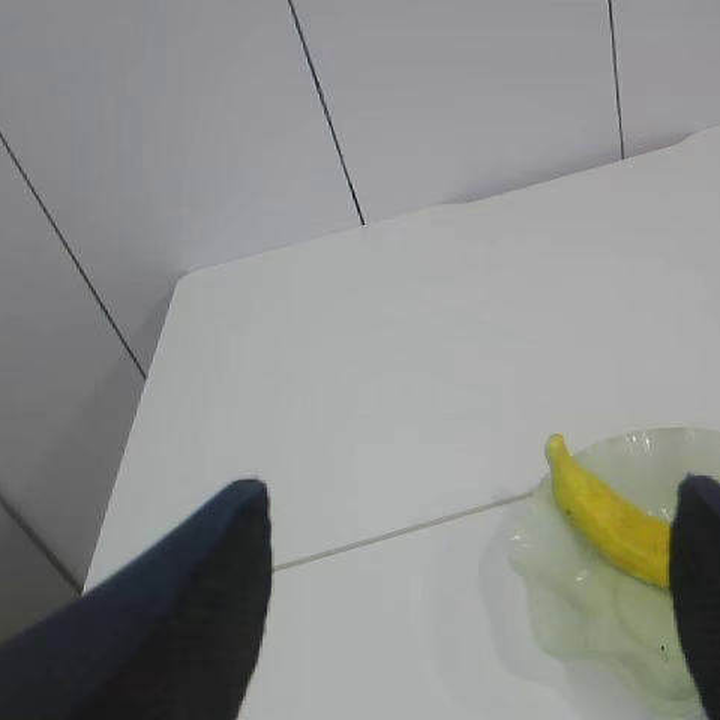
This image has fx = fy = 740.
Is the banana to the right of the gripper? yes
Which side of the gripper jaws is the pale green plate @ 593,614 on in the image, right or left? right
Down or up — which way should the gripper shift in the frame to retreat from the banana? up
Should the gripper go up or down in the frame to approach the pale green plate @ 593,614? down
